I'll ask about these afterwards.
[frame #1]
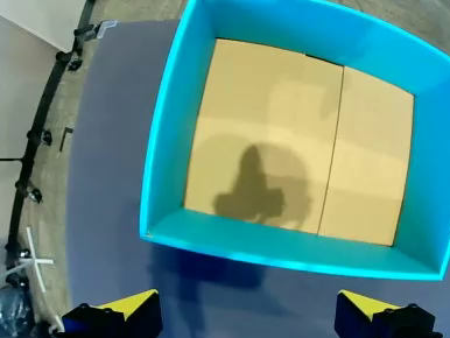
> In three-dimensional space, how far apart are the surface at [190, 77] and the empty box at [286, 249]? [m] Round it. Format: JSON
{"result_m": 0.24}
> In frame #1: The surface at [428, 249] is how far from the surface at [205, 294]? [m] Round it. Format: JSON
{"result_m": 0.35}
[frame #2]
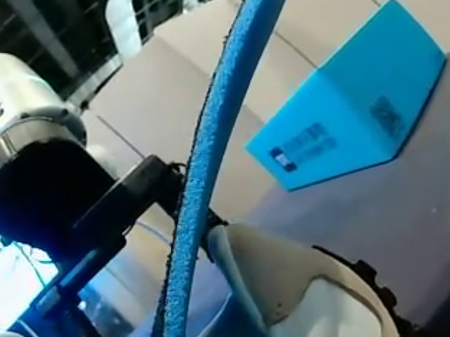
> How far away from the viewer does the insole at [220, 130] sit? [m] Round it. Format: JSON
{"result_m": 0.08}
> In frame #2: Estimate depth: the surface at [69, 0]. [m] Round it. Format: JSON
{"result_m": 3.81}
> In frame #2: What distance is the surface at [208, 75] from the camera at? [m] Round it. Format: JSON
{"result_m": 1.86}
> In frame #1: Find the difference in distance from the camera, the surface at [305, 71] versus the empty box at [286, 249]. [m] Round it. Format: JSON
{"result_m": 0.10}
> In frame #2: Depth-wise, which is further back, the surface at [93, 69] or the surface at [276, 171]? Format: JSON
{"result": "surface at [93, 69]"}
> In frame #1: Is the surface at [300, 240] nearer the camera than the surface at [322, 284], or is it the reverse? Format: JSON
{"result": "surface at [300, 240]"}
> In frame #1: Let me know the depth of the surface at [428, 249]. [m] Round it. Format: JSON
{"result_m": 0.24}
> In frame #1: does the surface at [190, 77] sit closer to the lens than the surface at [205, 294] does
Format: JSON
{"result": true}
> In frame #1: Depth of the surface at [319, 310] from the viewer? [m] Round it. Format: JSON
{"result_m": 0.35}
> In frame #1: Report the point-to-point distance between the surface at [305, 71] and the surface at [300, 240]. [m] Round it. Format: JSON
{"result_m": 0.26}
